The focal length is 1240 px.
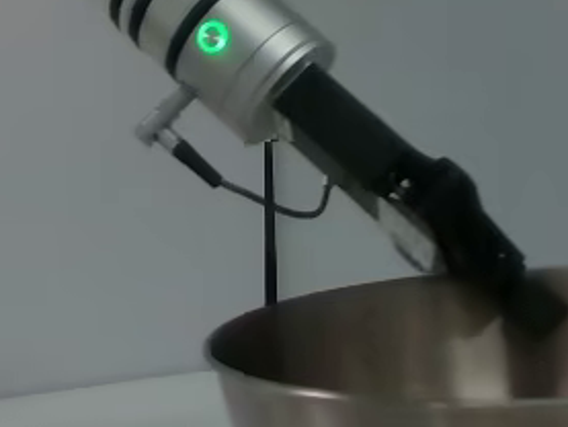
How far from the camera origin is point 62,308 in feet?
3.094

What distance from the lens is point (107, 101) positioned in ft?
3.133

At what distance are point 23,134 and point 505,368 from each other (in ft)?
1.684

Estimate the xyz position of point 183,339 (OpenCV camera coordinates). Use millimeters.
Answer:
(-82, 103, 1006)

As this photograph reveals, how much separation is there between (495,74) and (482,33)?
30 mm

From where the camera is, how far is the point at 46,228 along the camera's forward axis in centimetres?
93.1

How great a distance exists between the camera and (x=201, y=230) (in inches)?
39.74

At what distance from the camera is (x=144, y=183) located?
0.976 metres

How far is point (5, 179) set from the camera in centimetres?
91.1

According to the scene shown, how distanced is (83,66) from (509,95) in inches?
12.90

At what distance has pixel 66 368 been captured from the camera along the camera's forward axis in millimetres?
949

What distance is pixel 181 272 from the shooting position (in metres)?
1.001

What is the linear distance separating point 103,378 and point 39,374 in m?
0.055

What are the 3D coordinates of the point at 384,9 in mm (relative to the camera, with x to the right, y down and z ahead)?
(73, -149, 914)

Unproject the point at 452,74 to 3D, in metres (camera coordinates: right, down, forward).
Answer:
(0.115, -0.095, 0.857)

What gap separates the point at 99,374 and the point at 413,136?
0.306 m

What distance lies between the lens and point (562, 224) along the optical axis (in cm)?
78.2
